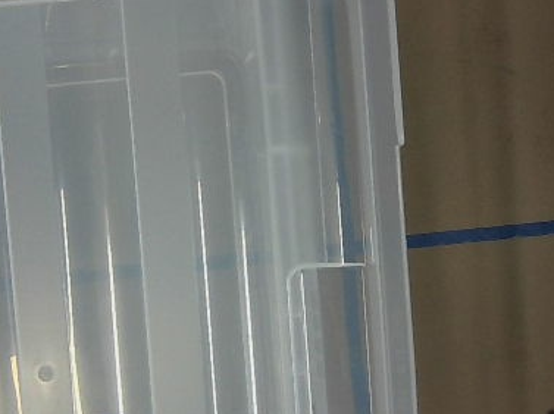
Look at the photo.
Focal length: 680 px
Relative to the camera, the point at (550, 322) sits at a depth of 19 inches.
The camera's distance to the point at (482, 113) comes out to 19 inches.
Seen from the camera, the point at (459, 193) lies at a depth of 19 inches.
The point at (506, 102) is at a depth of 19 inches.
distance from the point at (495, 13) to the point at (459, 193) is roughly 5 inches
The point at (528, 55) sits 19 inches from the camera.
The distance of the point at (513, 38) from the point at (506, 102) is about 2 inches.
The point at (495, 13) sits 19 inches from the camera.
